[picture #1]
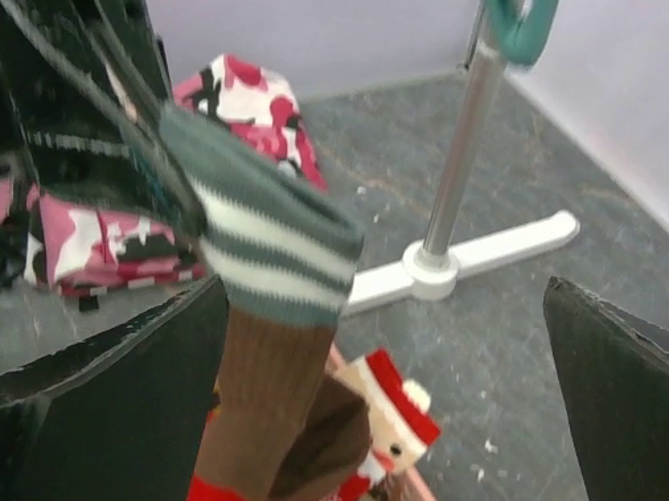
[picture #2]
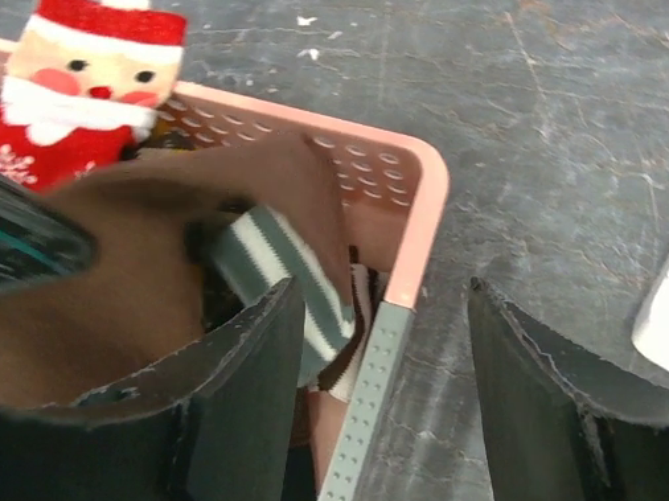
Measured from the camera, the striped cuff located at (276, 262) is 21 centimeters away.
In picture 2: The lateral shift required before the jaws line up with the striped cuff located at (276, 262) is 4 centimeters left.
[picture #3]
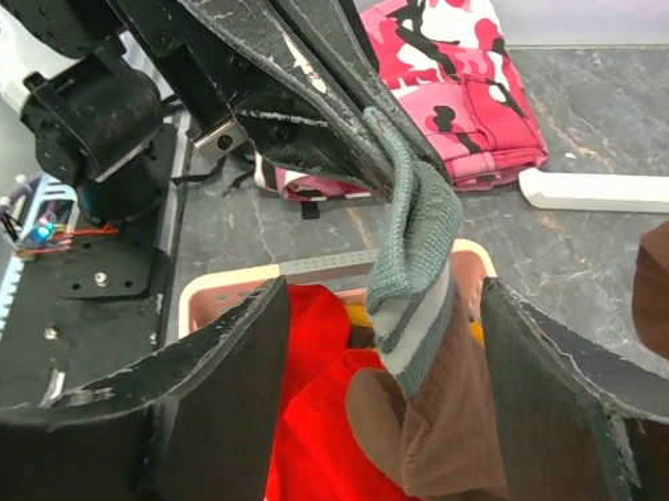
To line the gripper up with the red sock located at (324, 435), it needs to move 3 centimeters left.
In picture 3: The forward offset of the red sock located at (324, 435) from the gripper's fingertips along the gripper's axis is 2 centimeters.
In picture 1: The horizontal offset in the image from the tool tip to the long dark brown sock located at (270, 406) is 5 centimeters left.
